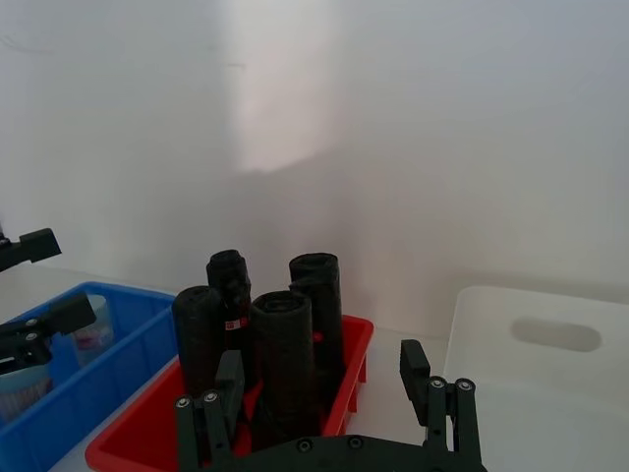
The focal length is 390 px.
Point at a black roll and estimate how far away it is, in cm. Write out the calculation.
Pixel: (315, 274)
Opposite edges: (313, 254), (321, 401)
Apparent span = √((321 − 313)² + (401 − 254)²) = 147 px
Actual span ≈ 14.7 cm
Depth = focal length × actual span / apparent span = 390 × 14.7 / 147 = 39.0 cm
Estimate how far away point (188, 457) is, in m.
0.116
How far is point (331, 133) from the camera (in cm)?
47.1
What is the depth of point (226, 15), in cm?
46.7
